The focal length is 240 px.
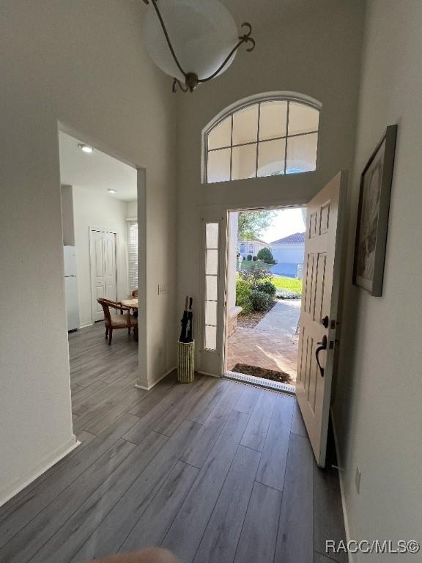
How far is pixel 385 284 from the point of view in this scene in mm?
1050

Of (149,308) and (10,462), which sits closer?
(10,462)

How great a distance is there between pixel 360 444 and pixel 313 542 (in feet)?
1.90

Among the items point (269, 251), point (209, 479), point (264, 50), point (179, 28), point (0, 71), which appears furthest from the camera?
point (269, 251)

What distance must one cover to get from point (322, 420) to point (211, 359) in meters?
1.51

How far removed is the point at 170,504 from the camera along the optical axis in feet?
4.65

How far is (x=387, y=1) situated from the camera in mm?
1290

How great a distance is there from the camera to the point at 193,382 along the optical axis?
2785 mm

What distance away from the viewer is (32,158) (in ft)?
4.75

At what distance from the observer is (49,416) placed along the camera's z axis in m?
1.65

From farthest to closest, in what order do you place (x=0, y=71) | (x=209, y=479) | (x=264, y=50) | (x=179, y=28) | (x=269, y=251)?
(x=269, y=251) > (x=264, y=50) > (x=209, y=479) > (x=0, y=71) > (x=179, y=28)

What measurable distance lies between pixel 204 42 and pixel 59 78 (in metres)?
1.25

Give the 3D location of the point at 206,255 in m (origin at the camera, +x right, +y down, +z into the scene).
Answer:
(-0.06, -0.31, 2.82)

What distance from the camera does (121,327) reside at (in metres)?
4.01

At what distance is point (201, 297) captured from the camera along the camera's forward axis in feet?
9.41

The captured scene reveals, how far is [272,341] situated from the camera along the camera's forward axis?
4457 millimetres

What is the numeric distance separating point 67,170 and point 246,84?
3.09 metres

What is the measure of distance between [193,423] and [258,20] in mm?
3740

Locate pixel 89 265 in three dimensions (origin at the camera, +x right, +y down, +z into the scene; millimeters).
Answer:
(-2639, -343, 5137)

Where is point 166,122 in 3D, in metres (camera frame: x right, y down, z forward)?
(-0.49, -1.76, 2.62)

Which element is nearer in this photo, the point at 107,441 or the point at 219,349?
the point at 107,441

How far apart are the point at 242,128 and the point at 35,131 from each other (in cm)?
201

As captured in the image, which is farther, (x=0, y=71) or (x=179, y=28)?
(x=0, y=71)
